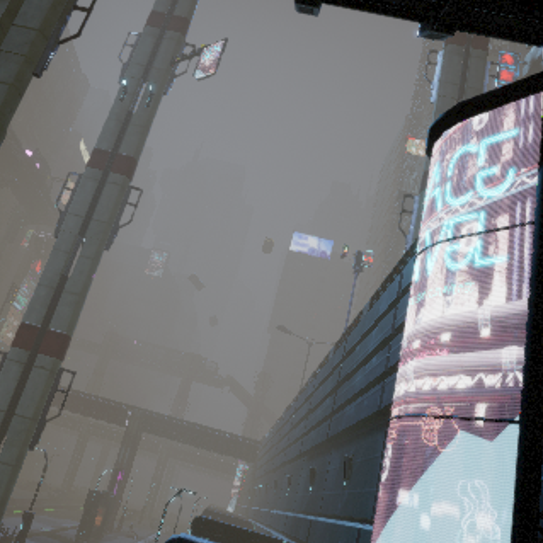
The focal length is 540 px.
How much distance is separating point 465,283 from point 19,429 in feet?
59.1

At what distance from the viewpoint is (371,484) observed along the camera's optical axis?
12.1 m

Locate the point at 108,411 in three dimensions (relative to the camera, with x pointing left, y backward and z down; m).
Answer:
(16.80, -53.34, 14.29)

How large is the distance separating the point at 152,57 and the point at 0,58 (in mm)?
14973

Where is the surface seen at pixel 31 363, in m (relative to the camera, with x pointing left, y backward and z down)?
(9.82, -21.08, 3.77)

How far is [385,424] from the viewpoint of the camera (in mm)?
12275

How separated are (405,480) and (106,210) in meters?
18.6

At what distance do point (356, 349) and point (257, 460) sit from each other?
126 ft

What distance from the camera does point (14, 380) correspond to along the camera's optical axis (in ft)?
68.2

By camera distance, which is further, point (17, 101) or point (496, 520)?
point (17, 101)

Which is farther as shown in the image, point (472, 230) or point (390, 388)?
point (390, 388)

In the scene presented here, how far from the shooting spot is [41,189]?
74632 mm

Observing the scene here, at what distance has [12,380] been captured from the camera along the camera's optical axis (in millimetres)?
20786

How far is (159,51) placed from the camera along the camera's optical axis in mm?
28064

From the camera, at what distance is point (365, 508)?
39.6 feet

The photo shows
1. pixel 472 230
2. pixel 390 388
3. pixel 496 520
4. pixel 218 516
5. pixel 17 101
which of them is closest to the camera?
pixel 496 520

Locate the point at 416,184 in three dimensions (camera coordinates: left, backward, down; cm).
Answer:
(-1741, -7020, -1051)

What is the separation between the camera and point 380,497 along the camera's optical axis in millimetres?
11186

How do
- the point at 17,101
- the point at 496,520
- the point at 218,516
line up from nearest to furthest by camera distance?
1. the point at 496,520
2. the point at 17,101
3. the point at 218,516

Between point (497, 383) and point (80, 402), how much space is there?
5265 centimetres

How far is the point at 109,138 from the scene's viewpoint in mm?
25718

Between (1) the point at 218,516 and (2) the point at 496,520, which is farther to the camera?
(1) the point at 218,516

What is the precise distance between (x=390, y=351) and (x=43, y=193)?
2886 inches
